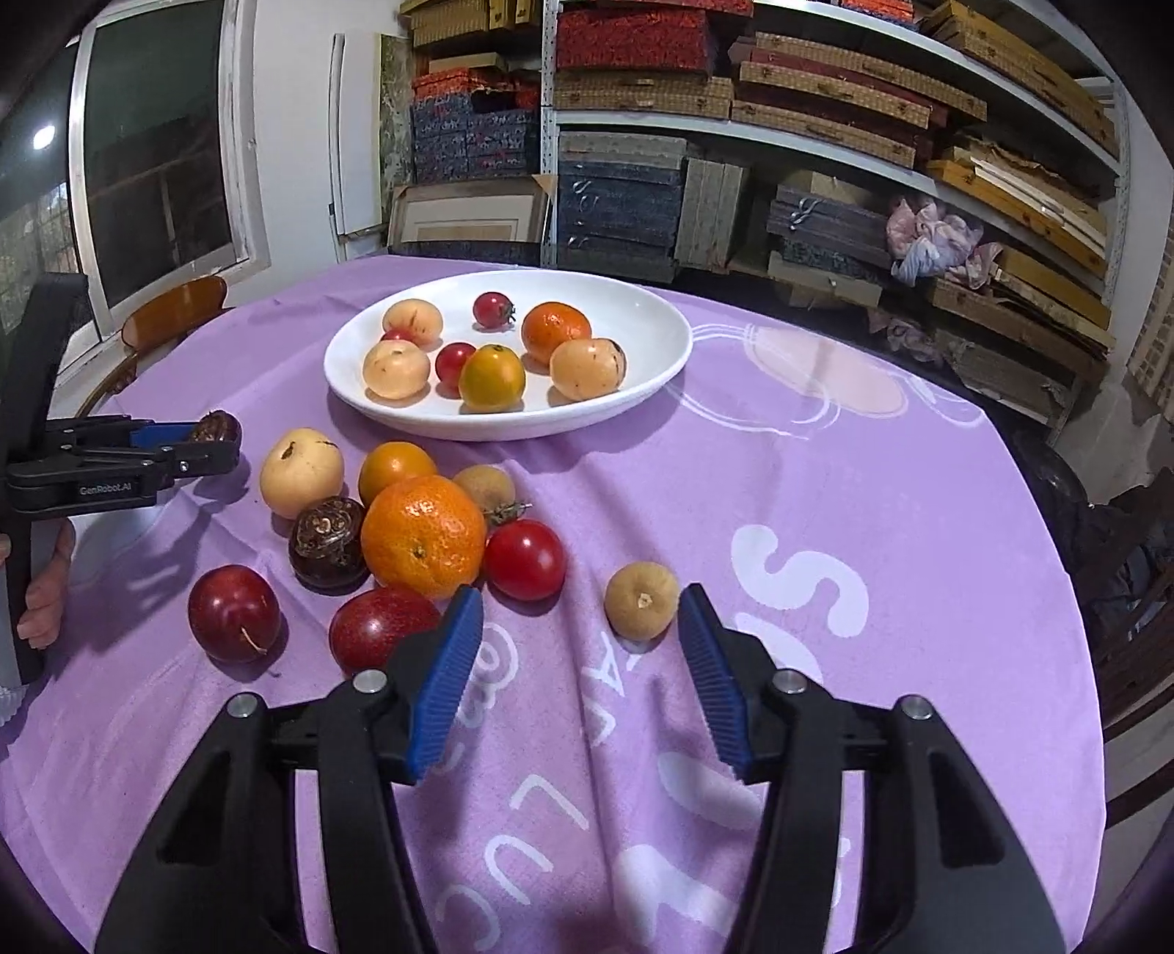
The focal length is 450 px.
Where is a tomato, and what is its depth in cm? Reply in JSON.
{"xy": [525, 560], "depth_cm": 16.1}
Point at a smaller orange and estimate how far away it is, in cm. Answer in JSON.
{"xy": [397, 467], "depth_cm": 18.0}
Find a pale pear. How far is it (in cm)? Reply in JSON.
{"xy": [301, 472], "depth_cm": 17.9}
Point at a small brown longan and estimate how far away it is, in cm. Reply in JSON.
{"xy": [640, 599], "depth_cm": 15.1}
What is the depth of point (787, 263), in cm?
107.2
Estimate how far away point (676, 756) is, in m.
0.126
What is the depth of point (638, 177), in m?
1.116
